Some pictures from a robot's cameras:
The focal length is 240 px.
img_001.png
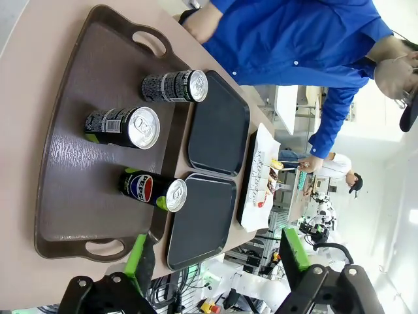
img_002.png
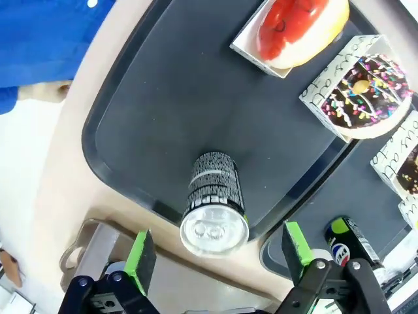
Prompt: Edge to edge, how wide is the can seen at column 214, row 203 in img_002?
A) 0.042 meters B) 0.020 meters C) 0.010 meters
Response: A)

